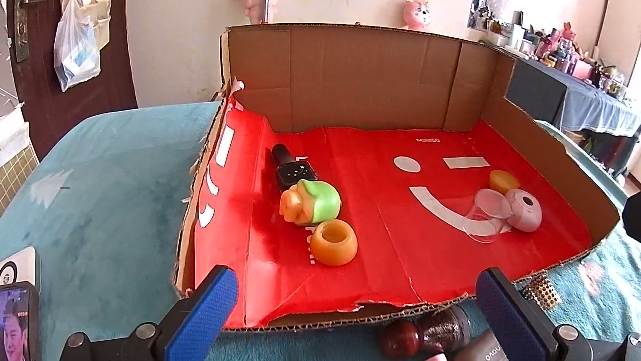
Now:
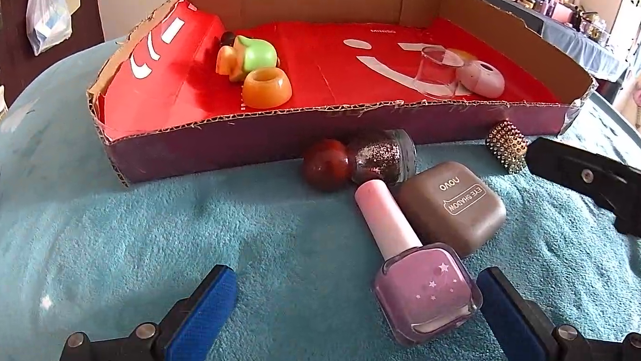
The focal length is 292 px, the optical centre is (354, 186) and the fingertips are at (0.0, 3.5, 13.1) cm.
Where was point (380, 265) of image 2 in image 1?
out of view
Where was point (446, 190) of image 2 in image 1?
[490, 360]
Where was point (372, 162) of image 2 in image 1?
[436, 338]
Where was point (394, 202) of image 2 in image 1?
out of view
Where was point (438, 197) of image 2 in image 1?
out of view
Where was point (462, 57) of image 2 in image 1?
[505, 183]
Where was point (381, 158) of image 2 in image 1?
[443, 335]
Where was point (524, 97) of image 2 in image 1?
[558, 230]
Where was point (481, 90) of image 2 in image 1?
[522, 227]
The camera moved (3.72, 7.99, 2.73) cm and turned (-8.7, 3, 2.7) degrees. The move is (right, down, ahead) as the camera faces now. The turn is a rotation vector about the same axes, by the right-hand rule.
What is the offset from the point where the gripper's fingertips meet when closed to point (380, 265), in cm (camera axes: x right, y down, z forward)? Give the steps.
Same point in image 1: out of view, so can't triangulate
Depth ≈ 12.5 cm
Right of the camera = (x - centre x) × depth / focal length = (380 - 354) × 12.5 / 292 = 1.1 cm
Down from the camera = (y - centre y) × depth / focal length = (265 - 186) × 12.5 / 292 = 3.4 cm
From the fingertips = (right, down, depth) - fingertips = (1.1, 3.4, 12.5) - (0.0, 3.5, 13.1) = (1.1, -0.1, -0.6) cm
If I closed now, would that point be between the fingertips? yes
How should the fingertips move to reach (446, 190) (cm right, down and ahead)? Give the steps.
Same point in image 1: (490, 360)
Lens distortion: too large to triangulate
Depth ≈ 13.7 cm
Right of the camera = (x - centre x) × depth / focal length = (446 - 354) × 13.7 / 292 = 4.3 cm
Down from the camera = (y - centre y) × depth / focal length = (190 - 186) × 13.7 / 292 = 0.2 cm
From the fingertips = (right, down, depth) - fingertips = (4.3, 0.2, 13.7) - (0.0, 3.5, 13.1) = (4.3, -3.3, 0.6) cm
If I closed now, would that point be between the fingertips? no
